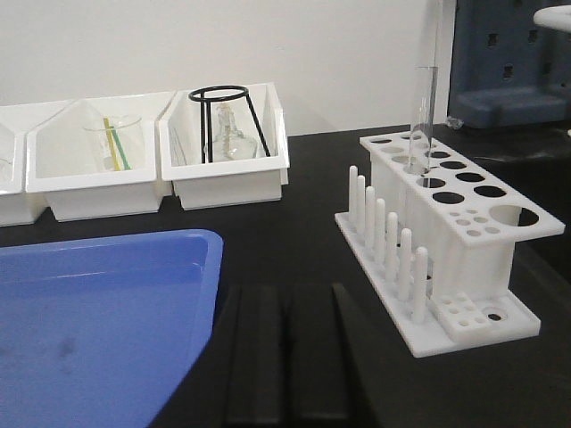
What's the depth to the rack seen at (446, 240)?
13.2 inches
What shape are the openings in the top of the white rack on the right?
Round
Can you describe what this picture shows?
A dark tabletop holds a blue tray, a white rack with holes and pegs, and white bins containing glassware and a black ring stand.
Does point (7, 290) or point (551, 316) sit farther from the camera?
point (7, 290)
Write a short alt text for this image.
Lab equipment on a dark table
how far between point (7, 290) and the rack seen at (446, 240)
16.3 inches
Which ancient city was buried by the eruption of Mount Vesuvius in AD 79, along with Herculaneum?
Pompeii was buried by that eruption.
